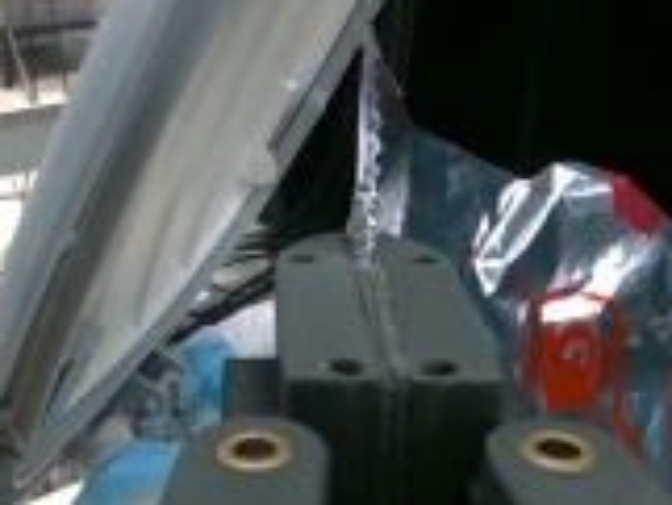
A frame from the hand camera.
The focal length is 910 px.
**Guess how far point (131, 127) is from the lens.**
Roughly 4.6in.

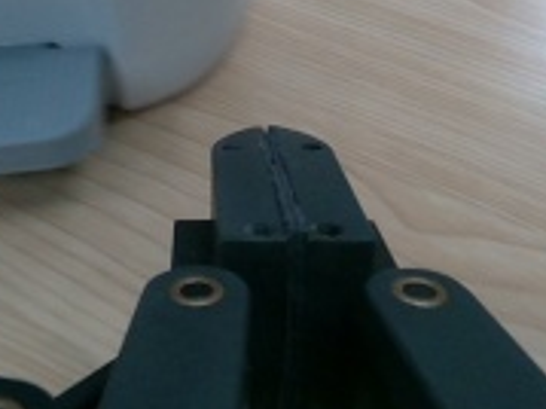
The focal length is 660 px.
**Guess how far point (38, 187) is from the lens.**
Roughly 7.5in.

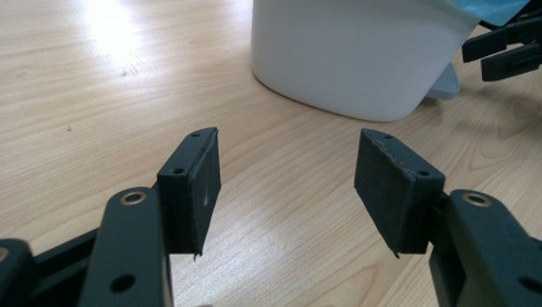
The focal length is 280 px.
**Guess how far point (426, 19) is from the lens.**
Roughly 7.4in.

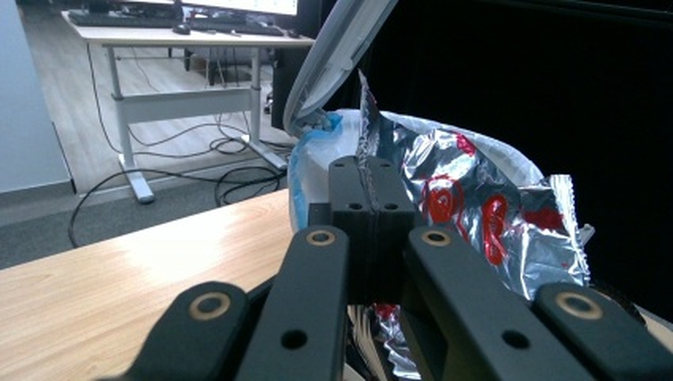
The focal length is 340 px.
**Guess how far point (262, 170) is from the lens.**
Roughly 80.4in.

